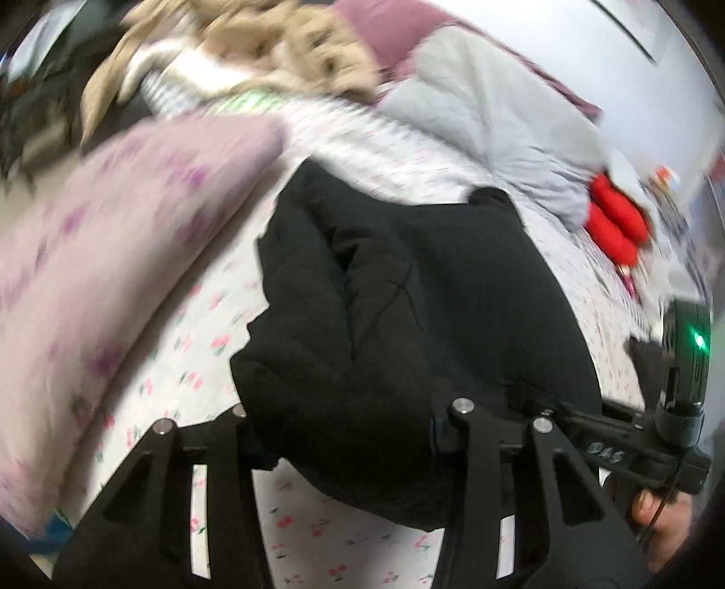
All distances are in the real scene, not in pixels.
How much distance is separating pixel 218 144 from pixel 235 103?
12.70 inches

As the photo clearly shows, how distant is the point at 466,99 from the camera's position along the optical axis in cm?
62.1

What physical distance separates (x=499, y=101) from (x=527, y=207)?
1.204 ft

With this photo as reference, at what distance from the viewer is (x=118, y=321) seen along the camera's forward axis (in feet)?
0.505

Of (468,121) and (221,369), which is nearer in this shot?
(221,369)

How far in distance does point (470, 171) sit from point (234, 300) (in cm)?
58.2

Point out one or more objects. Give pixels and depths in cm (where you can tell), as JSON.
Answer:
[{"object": "cherry-print bed sheet", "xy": [190, 362], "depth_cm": 20.0}, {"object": "large black quilted garment", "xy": [408, 325]}, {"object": "grey quilt", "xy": [498, 122], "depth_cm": 62.9}, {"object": "pink floral pillow", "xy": [90, 272]}]

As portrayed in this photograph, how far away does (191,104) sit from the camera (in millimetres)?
506

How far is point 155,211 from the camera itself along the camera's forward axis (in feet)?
0.613

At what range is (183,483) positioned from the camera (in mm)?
53

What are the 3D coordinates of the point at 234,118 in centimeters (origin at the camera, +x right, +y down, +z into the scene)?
(-17.4, -25.0, 33.6)

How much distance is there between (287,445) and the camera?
7.7 centimetres

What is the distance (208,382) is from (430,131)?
0.733 metres

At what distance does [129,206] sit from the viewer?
174 mm

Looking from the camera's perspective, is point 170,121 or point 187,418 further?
point 170,121

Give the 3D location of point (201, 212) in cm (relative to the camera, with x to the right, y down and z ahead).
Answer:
(-14.3, -6.9, 23.2)

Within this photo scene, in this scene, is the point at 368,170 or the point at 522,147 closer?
the point at 368,170

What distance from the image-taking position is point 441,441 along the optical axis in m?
0.069
